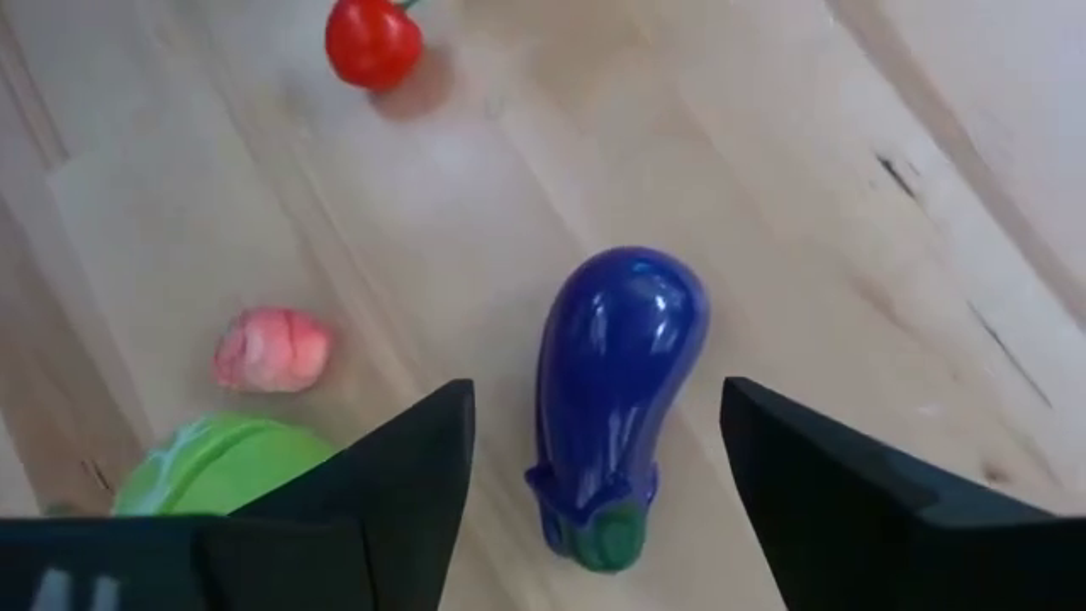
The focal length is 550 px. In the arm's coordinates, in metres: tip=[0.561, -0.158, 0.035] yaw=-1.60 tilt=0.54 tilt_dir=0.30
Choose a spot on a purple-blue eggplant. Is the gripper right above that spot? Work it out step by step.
Purple-blue eggplant: pixel (611, 399)
Where the gripper would land: (607, 401)
Error right in the picture ≈ 0.001 m
Error up in the picture ≈ 0.001 m
Picture right, in the arm's axes = (cos(yaw), sin(yaw)) = (cos(-1.60), sin(-1.60)) = (-0.029, -1.000)
Picture up, in the arm's axes = (-sin(yaw), cos(yaw)) = (1.000, -0.029)
Move = error right × picture right + error up × picture up = 0.001 × (-0.029, -1.000) + 0.001 × (1.000, -0.029) = (0.001, -0.001) m
Target = tip + move = (0.561, -0.158) + (0.001, -0.001) = (0.562, -0.159) m
Length of the move = √(0.001² + (-0.001)²) = 0.001 m
Lined up (within 0.02 m)? 0.001 < 0.02, so yes
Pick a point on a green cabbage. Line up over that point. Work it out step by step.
Green cabbage: pixel (206, 467)
Where the gripper would land: (607, 401)
Error right in the picture ≈ -0.085 m
Error up in the picture ≈ -0.014 m
Picture right, in the arm's axes = (cos(yaw), sin(yaw)) = (cos(-1.60), sin(-1.60)) = (-0.029, -1.000)
Picture up, in the arm's axes = (-sin(yaw), cos(yaw)) = (1.000, -0.029)
Move = error right × picture right + error up × picture up = -0.085 × (-0.029, -1.000) + (-0.014) × (1.000, -0.029) = (-0.012, 0.085) m
Target = tip + move = (0.561, -0.158) + (-0.012, 0.085) = (0.549, -0.073) m
Length of the move = √((-0.012)² + 0.085²) = 0.086 m
Already lined up (within 0.02 m)? 0.086 ≥ 0.02, so no
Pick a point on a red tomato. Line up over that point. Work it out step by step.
Red tomato: pixel (375, 43)
Where the gripper would land: (607, 401)
Error right in the picture ≈ -0.061 m
Error up in the picture ≈ 0.092 m
Picture right, in the arm's axes = (cos(yaw), sin(yaw)) = (cos(-1.60), sin(-1.60)) = (-0.029, -1.000)
Picture up, in the arm's axes = (-sin(yaw), cos(yaw)) = (1.000, -0.029)
Move = error right × picture right + error up × picture up = -0.061 × (-0.029, -1.000) + 0.092 × (1.000, -0.029) = (0.094, 0.058) m
Target = tip + move = (0.561, -0.158) + (0.094, 0.058) = (0.655, -0.100) m
Length of the move = √(0.094² + 0.058²) = 0.110 m
Already lined up (within 0.02 m)? 0.110 ≥ 0.02, so no
